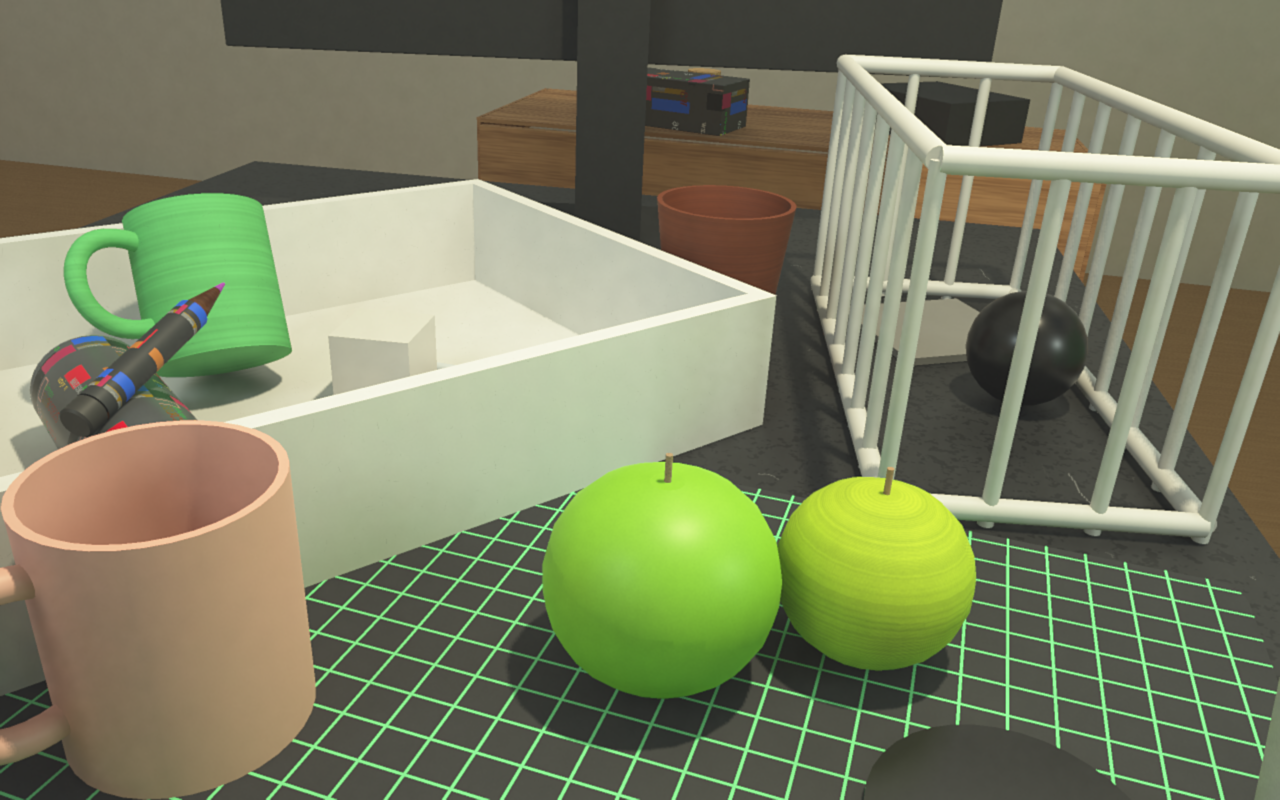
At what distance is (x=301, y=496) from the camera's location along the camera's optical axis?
387mm

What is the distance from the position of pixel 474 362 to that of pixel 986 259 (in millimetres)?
587

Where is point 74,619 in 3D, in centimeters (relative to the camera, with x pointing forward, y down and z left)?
(27.6, 6.0, 15.6)

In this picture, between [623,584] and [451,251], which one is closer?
[623,584]

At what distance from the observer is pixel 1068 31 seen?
345.1 centimetres

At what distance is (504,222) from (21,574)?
0.460 metres

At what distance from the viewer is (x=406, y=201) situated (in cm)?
69.0

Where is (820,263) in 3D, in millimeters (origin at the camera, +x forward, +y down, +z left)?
(758, -103, -136)

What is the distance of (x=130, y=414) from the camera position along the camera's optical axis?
0.411 m

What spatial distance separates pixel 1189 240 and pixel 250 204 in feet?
1.592

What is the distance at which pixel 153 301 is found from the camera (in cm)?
51.6

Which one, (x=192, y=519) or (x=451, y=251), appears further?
(x=451, y=251)

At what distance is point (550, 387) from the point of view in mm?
447

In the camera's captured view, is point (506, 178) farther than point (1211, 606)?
Yes

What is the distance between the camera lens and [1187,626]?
1.329 feet

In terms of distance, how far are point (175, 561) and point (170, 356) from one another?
19.4 cm

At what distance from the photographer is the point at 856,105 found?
2.028 feet
